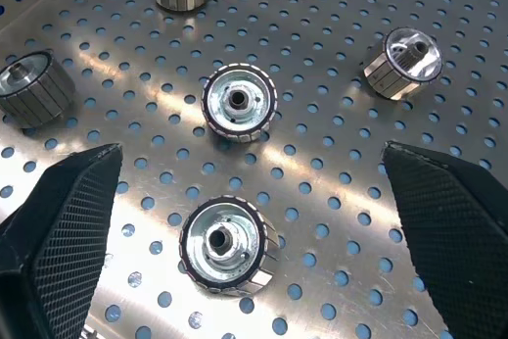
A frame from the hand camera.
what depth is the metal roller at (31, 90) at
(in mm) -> 197
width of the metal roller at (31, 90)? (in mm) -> 36
